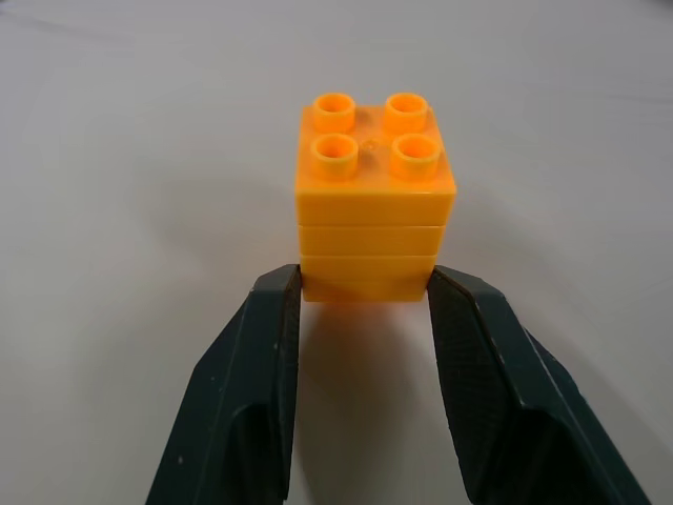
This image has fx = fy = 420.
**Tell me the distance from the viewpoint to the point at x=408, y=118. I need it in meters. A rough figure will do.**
~0.09 m.

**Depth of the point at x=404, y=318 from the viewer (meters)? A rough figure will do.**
~0.11 m.

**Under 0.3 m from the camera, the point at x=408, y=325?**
Yep.

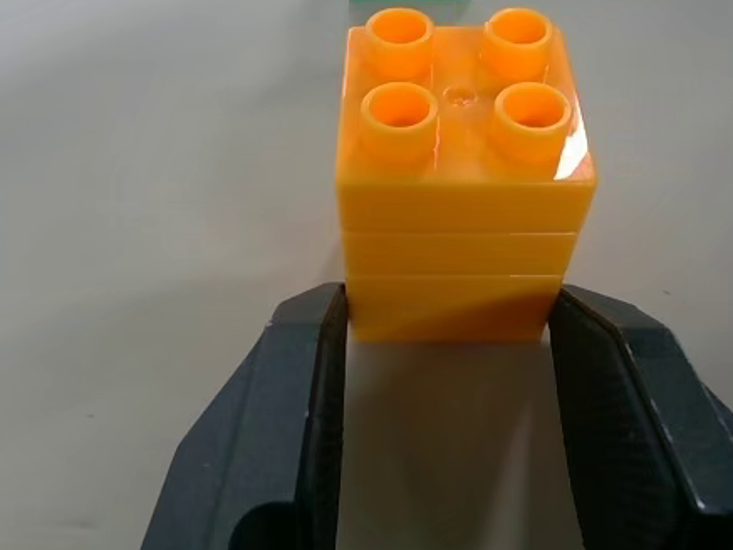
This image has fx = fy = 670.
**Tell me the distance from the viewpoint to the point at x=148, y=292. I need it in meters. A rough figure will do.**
~0.12 m.

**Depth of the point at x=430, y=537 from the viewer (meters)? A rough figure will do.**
~0.09 m.

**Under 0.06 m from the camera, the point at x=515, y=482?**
Nope.

